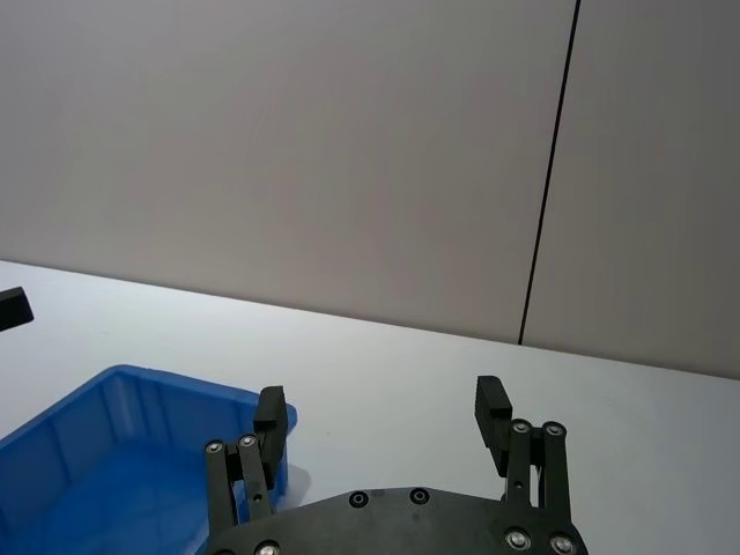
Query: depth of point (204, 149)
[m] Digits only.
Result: 0.603
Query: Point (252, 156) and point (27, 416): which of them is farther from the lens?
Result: point (252, 156)
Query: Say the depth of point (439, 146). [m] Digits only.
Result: 0.516
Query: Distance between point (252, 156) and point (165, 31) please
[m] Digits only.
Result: 0.180
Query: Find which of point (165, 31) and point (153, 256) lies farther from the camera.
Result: point (153, 256)
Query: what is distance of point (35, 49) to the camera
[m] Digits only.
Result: 0.616
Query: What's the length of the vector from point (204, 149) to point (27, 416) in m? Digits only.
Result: 0.365
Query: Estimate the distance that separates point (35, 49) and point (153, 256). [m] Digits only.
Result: 0.316
